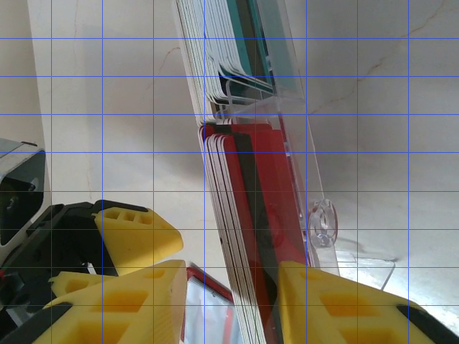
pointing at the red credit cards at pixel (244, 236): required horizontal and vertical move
0.4 centimetres to the right and 1.4 centimetres up

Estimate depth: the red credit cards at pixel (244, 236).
8.9 centimetres

